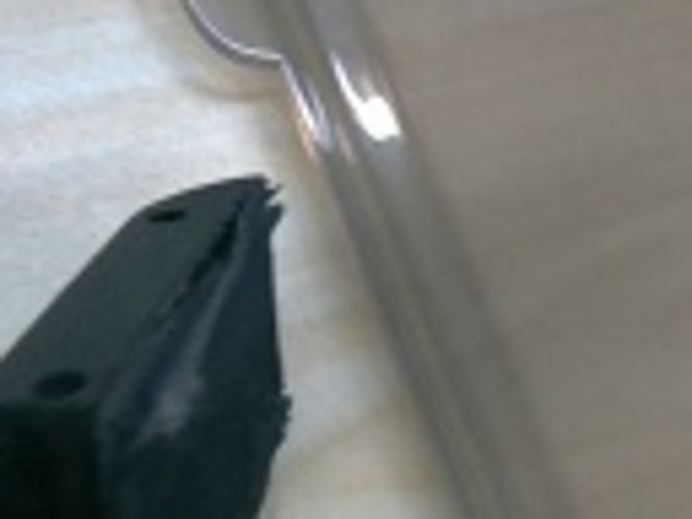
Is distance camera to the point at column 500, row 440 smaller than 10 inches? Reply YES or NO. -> YES
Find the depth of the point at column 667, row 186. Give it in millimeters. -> 149 millimeters
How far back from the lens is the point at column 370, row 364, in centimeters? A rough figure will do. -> 13 centimeters
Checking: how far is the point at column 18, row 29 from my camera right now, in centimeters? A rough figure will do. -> 12 centimeters
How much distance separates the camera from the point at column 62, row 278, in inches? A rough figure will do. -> 5 inches
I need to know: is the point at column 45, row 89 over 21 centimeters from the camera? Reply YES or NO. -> NO
